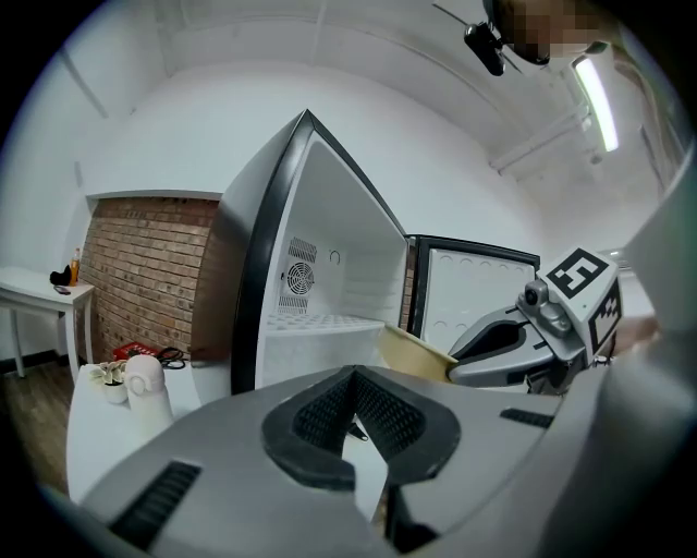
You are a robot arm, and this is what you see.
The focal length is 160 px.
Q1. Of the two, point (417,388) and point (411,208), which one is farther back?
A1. Point (411,208)

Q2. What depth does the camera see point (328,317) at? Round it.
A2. 41 cm

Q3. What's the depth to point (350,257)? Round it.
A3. 54 cm

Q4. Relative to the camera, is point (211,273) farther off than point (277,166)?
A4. Yes

